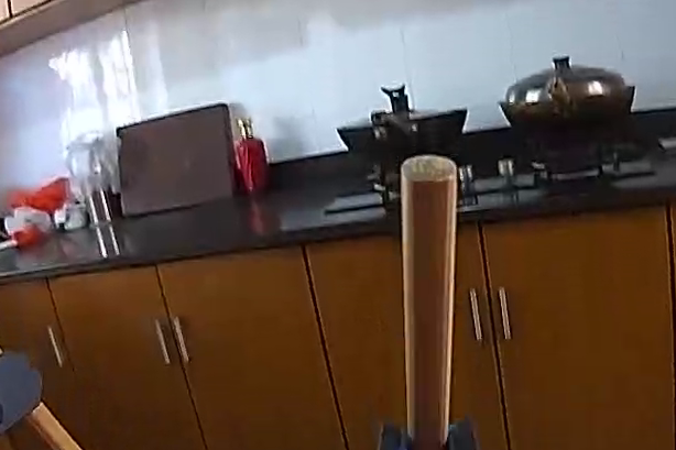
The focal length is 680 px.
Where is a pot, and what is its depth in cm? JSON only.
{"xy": [573, 96], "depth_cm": 144.7}
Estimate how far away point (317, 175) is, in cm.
198.8
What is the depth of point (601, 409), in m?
1.443
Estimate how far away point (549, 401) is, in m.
1.460
